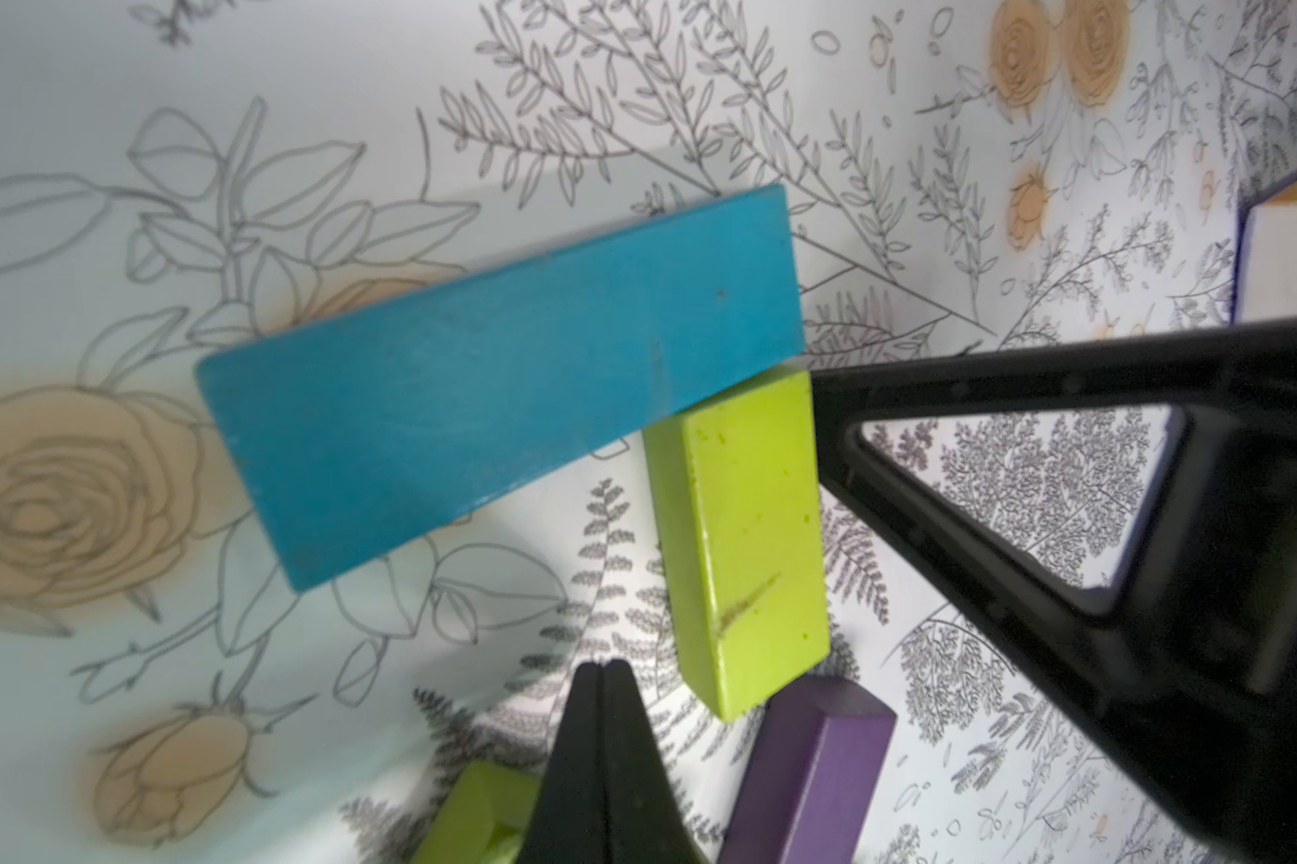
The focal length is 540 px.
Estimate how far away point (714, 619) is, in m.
0.10
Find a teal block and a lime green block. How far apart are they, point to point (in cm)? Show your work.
Teal block: pixel (501, 384), depth ≈ 7.4 cm
Lime green block: pixel (738, 535), depth ≈ 9.8 cm
Offset across the image ≈ 4.6 cm
Depth offset = 9.8 - 7.4 = 2.4 cm
Total distance = √(offset across the image² + depth offset²) = √(4.6² + 2.4²) = 5.2 cm
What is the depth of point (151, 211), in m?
0.07
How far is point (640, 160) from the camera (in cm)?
9.6
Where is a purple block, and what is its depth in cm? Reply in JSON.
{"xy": [807, 777], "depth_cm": 11.8}
